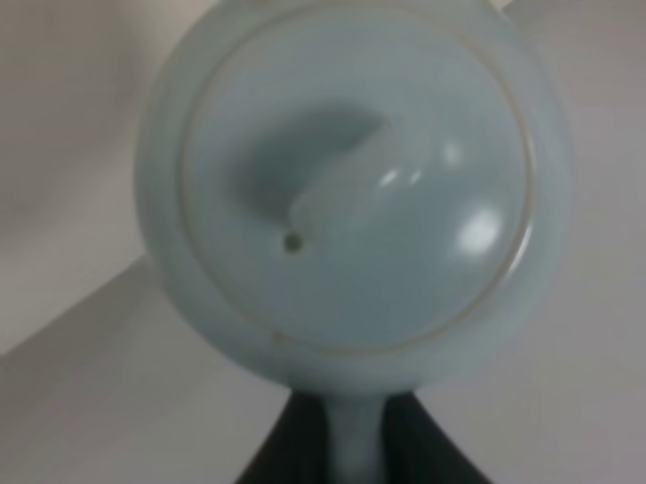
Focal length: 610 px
[request] Tell me the distance from the viewpoint to the surface at column 537, row 403.
(a) 885 millimeters
(b) 404 millimeters
(c) 184 millimeters
[reply] b
[request] how far away is the surface at column 115, row 385 from the camera in this shot
(a) 358 millimeters
(b) 225 millimeters
(c) 141 millimeters
(d) 89 millimeters
[reply] a
[request] Camera distance of the surface at column 191, row 352?
(a) 216 millimeters
(b) 619 millimeters
(c) 366 millimeters
[reply] c
[request] depth of the surface at column 622, row 362
(a) 1445 millimeters
(b) 765 millimeters
(c) 405 millimeters
(d) 2731 millimeters
[reply] c
[request] Estimate, in the real 3D scene, the distance from the surface at column 41, row 286 to the surface at column 78, row 213.
(a) 51 millimeters
(b) 36 millimeters
[reply] a
[request] The surface at column 41, row 286 — depth?
(a) 494 millimeters
(b) 307 millimeters
[reply] b
